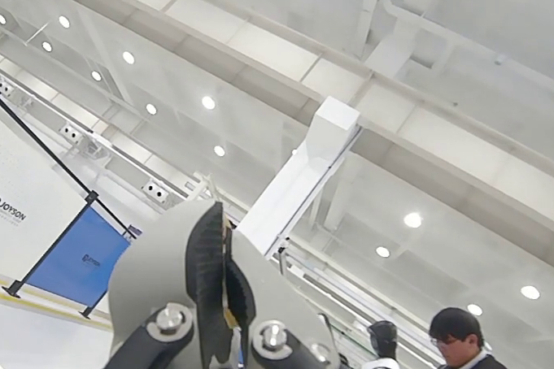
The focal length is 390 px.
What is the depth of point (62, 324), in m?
3.536
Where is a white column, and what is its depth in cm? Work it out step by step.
Pixel: (324, 149)
Edges: (285, 165), (321, 189)
Apparent span = sqrt((321 - 285)^2 + (189 - 165)^2) = 43 px
Actual span: about 77.8 cm
Distance = focal length * actual span / apparent span = 390 * 77.8 / 43 = 705.6 cm
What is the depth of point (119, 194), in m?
7.752
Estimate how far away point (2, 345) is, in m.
2.285
